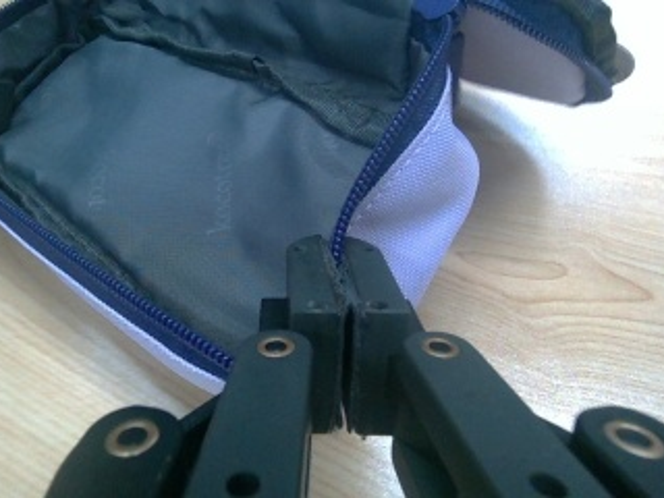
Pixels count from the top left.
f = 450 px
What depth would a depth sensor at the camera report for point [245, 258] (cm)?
16.9

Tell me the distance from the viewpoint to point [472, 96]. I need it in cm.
22.3

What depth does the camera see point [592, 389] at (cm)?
14.2

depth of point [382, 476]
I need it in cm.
12.9

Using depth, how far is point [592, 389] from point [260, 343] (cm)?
11.7

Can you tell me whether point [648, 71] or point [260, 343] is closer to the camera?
point [260, 343]

